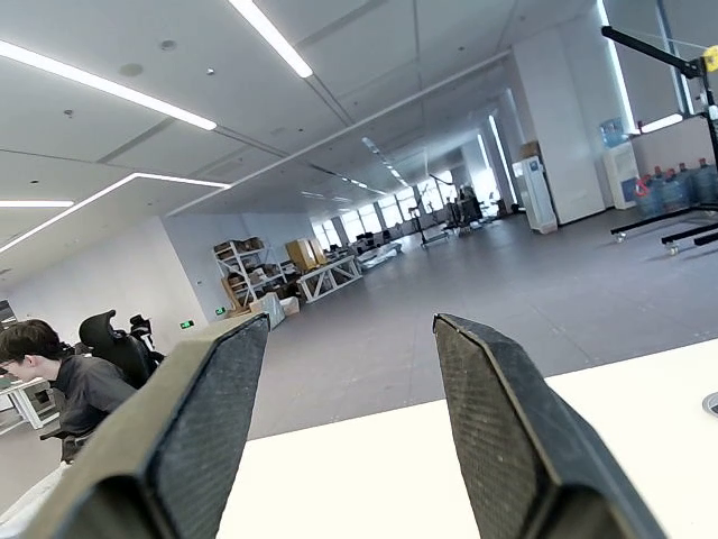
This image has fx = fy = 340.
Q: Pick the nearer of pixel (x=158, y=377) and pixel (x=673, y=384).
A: Pixel (x=158, y=377)
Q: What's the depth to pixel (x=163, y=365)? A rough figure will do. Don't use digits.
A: Seven centimetres
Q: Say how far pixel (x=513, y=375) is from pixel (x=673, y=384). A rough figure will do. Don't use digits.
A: Forty-one centimetres
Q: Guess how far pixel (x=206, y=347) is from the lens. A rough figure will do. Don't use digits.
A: Seven centimetres
